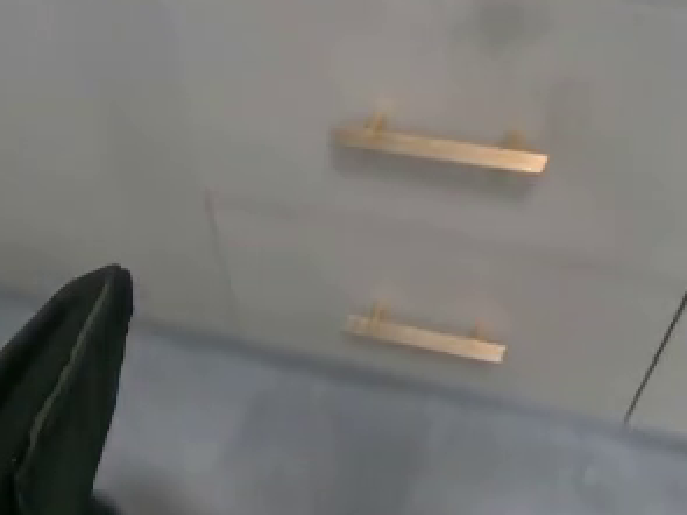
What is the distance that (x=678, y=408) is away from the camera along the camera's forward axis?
75.9 cm

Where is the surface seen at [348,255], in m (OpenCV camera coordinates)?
(0.005, -0.001, 0.706)

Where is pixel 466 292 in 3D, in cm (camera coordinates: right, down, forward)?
(11.4, 3.3, 69.9)

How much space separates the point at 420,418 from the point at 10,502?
77.6 centimetres

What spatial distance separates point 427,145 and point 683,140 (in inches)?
6.94

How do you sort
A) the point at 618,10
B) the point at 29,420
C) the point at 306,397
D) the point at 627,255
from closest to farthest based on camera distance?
the point at 29,420, the point at 618,10, the point at 627,255, the point at 306,397

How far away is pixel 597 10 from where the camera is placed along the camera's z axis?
465 mm

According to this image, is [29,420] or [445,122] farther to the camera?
[445,122]

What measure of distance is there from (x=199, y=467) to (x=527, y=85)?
53.5cm

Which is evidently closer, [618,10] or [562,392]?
[618,10]

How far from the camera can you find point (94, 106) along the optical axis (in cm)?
64.3

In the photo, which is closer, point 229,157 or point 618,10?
point 618,10

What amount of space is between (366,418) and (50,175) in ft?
1.35

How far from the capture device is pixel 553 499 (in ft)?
2.52

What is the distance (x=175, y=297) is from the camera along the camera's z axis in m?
0.84

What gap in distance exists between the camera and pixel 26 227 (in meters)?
0.81

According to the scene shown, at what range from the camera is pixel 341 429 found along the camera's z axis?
835 mm

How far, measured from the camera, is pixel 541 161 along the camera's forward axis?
0.54m

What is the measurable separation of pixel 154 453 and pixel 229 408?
0.09 m

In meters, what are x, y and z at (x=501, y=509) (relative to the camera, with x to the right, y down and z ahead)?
(0.164, 0.260, 0.765)

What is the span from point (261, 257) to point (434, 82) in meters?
0.28

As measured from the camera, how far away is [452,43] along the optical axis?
507mm

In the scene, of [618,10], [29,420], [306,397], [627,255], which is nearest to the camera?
[29,420]
